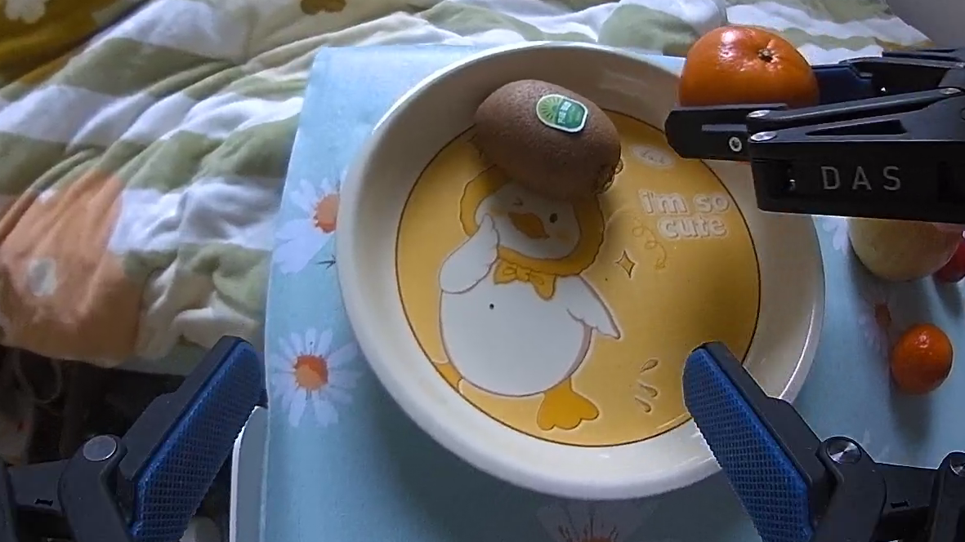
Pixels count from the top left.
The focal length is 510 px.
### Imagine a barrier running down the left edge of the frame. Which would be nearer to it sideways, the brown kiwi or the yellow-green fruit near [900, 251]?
the brown kiwi

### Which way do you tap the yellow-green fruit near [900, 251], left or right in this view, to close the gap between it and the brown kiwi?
left

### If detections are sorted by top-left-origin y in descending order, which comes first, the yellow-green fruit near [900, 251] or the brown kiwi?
the yellow-green fruit

